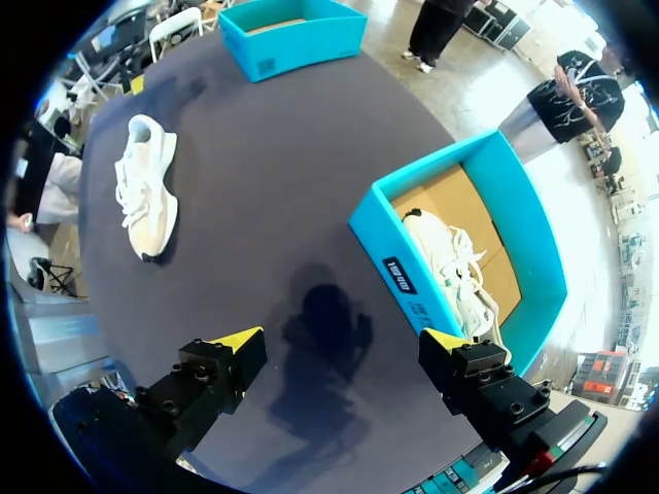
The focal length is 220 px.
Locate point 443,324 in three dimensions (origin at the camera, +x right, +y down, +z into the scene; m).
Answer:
(0.118, 0.086, 0.230)

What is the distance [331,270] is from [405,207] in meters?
0.17

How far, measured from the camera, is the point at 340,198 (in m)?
0.35

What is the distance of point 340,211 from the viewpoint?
34.9 cm

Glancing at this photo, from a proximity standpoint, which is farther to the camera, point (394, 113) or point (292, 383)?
point (394, 113)

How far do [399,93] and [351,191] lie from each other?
314mm

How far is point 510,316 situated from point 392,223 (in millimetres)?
403

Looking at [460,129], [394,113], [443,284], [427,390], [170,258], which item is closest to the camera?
[443,284]

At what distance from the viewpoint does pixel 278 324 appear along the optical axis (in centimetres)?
31.3

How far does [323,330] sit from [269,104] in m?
0.45

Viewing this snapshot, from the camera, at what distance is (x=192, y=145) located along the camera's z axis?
0.32 meters

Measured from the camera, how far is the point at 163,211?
260 millimetres

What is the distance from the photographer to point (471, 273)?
27.9cm

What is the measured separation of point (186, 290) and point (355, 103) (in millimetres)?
492

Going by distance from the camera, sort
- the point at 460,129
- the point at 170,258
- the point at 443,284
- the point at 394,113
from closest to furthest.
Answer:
the point at 443,284 < the point at 170,258 < the point at 394,113 < the point at 460,129

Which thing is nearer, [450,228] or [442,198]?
[450,228]

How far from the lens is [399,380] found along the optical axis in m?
0.33

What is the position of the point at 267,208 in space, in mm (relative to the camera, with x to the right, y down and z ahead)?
(-125, -73, 332)

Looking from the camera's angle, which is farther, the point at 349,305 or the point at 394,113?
the point at 394,113

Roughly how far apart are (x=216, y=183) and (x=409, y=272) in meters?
0.34

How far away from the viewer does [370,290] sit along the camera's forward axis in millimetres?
341

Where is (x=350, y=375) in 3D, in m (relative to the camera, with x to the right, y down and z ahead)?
(0.011, 0.203, 0.320)

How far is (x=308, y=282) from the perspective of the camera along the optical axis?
0.33 m
